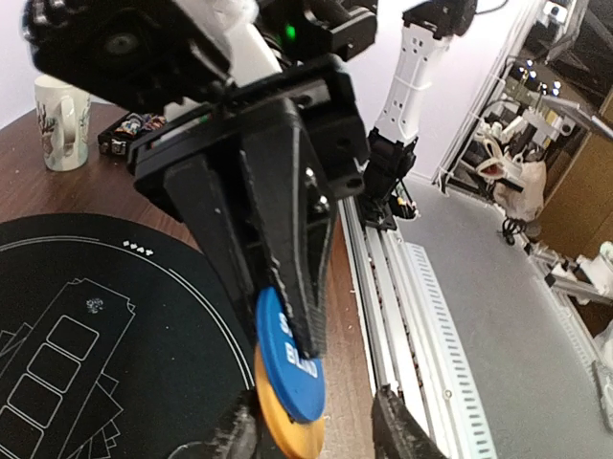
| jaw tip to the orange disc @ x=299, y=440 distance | 1.4 centimeters. |
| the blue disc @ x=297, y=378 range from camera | 8.9 centimeters. |
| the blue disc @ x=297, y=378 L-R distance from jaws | Left 0.6 centimeters. |
